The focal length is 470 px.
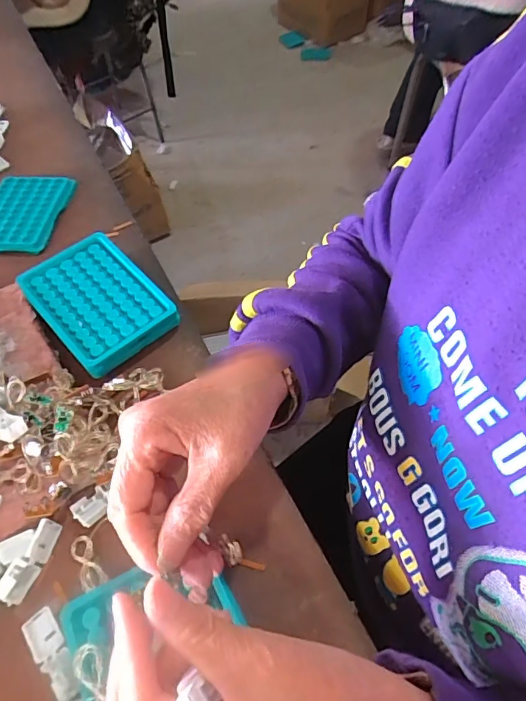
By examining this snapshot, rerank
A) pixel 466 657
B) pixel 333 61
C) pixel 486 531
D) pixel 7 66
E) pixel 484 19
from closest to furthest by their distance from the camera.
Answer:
1. pixel 486 531
2. pixel 466 657
3. pixel 7 66
4. pixel 484 19
5. pixel 333 61

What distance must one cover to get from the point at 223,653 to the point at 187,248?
145.8 centimetres

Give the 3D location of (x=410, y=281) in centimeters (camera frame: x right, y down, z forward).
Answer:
(9.1, -4.2, 28.8)

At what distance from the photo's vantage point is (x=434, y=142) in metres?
0.262

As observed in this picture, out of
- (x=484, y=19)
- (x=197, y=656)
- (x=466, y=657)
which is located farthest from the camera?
(x=484, y=19)

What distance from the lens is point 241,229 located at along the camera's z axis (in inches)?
64.38

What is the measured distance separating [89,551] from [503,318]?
0.310 m

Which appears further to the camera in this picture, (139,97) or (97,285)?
(139,97)

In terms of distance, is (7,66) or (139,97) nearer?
(7,66)

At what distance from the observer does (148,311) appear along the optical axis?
1.435ft

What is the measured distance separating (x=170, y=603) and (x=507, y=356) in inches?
7.20

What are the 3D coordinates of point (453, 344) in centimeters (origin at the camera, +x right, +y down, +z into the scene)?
(10.1, -0.3, 24.9)

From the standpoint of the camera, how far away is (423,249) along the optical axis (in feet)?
0.893

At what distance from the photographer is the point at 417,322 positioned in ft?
0.914

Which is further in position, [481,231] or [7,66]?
[7,66]

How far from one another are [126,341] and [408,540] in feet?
0.909

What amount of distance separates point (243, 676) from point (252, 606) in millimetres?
139

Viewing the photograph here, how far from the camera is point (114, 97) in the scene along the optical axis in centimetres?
207.4

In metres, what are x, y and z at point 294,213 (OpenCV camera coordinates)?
(0.112, -0.489, 1.667)

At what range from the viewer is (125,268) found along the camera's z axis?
0.458 m

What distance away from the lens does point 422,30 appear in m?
1.277

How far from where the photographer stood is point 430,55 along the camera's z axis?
1256mm

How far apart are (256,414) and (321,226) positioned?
1480 millimetres
